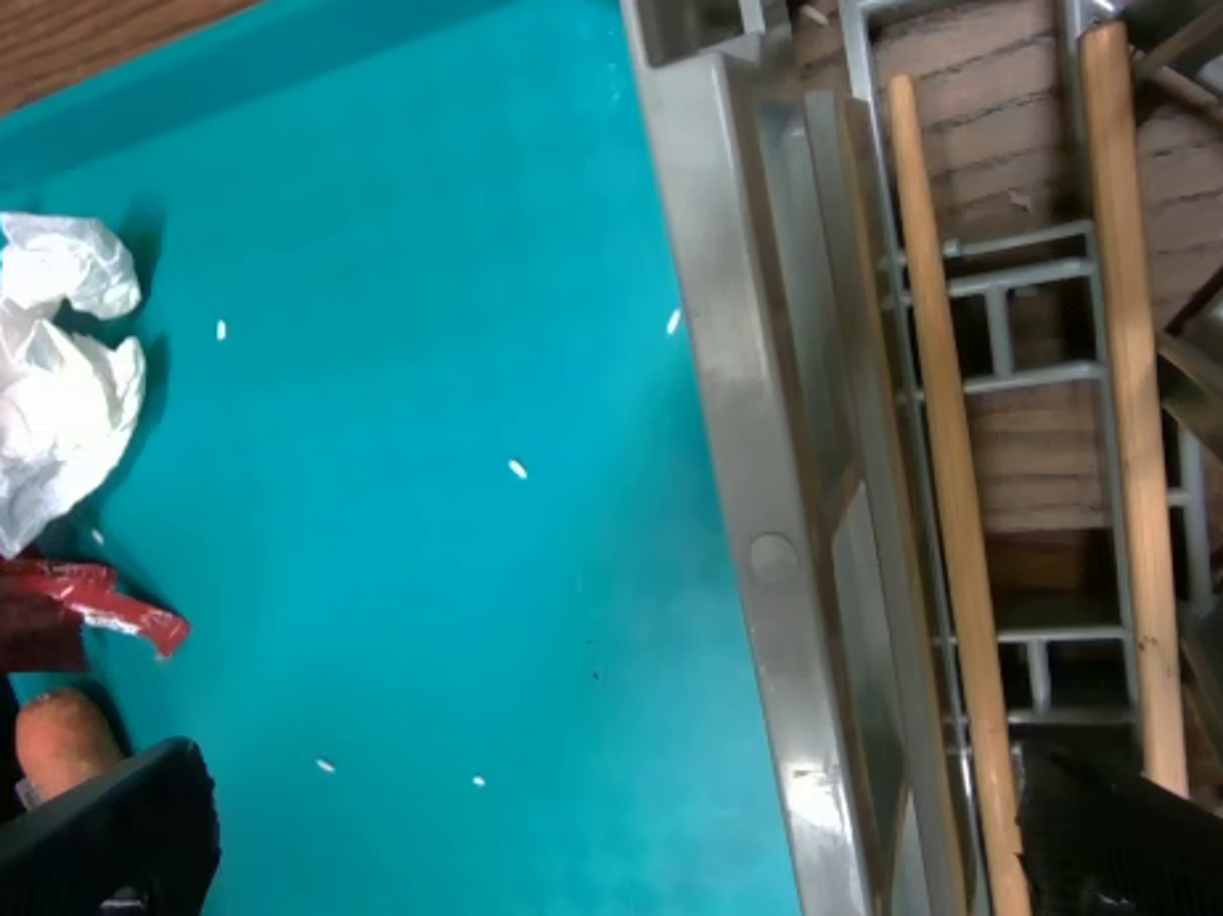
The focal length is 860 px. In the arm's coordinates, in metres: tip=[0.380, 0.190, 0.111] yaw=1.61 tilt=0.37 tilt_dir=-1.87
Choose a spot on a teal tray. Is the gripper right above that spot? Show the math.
Teal tray: at (358, 168)
Where the gripper would land: (794, 484)
Gap right in the image ≈ -0.113 m
Gap up in the image ≈ 0.069 m
Image right, in the arm's axes = (cos(yaw), sin(yaw)) = (cos(1.61), sin(1.61)) = (-0.039, 0.999)
Image up, in the arm's axes = (-sin(yaw), cos(yaw)) = (-0.999, -0.039)
Move = gap right · image right + gap up · image up = -0.113 · (-0.039, 0.999) + 0.069 · (-0.999, -0.039) = (-0.065, -0.116) m
Target = tip + move = (0.380, 0.190) + (-0.065, -0.116) = (0.315, 0.074) m
Length of the move = √((-0.065)² + (-0.116)²) = 0.133 m
Lined up (within 0.02 m)? 0.133 ≥ 0.02, so no
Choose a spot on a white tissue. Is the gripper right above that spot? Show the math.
White tissue: at (41, 393)
Where the gripper would land: (794, 484)
Gap right in the image ≈ -0.209 m
Gap up in the image ≈ 0.009 m
Image right, in the arm's axes = (cos(yaw), sin(yaw)) = (cos(1.61), sin(1.61)) = (-0.039, 0.999)
Image up, in the arm's axes = (-sin(yaw), cos(yaw)) = (-0.999, -0.039)
Move = gap right · image right + gap up · image up = -0.209 · (-0.039, 0.999) + 0.009 · (-0.999, -0.039) = (-0.001, -0.209) m
Target = tip + move = (0.380, 0.190) + (-0.001, -0.209) = (0.379, -0.019) m
Length of the move = √((-0.001)² + (-0.209)²) = 0.209 m
Lined up (within 0.02 m)? 0.209 ≥ 0.02, so no
